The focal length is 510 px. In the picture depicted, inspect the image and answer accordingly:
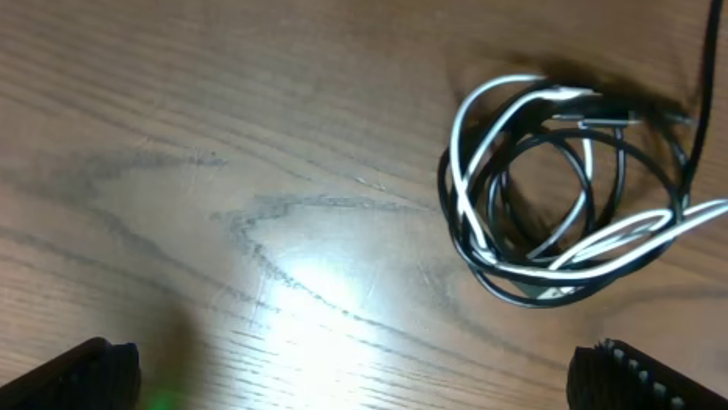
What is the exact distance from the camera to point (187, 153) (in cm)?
26.1

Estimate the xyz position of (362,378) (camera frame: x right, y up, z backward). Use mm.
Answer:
(-1, -103, -305)

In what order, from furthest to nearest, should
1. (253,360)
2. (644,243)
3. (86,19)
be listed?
(253,360) > (644,243) > (86,19)

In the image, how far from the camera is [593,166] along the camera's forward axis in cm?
26.6

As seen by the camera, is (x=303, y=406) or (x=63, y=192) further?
(x=303, y=406)

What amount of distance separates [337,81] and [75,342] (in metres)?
0.215

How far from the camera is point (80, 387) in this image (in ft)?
0.279

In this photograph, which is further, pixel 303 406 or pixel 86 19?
pixel 303 406

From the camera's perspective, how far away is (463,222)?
25.6cm

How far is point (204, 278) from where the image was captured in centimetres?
28.3

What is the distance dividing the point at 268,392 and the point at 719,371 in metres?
0.272

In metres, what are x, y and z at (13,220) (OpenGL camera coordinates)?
(-0.190, -0.008, -0.270)

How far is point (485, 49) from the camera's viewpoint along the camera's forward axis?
247mm

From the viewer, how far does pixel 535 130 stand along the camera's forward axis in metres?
0.247

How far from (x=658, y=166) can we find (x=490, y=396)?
0.164 metres

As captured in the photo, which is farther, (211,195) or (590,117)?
(211,195)

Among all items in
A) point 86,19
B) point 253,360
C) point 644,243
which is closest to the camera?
point 86,19

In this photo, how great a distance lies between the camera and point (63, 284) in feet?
0.928

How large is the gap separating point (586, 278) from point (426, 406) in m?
0.124

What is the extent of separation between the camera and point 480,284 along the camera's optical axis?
28.6 cm

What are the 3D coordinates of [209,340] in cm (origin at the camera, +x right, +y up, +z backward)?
(-9.0, -7.9, -29.6)

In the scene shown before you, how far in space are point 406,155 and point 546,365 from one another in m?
0.155

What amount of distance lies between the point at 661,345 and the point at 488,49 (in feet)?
0.668
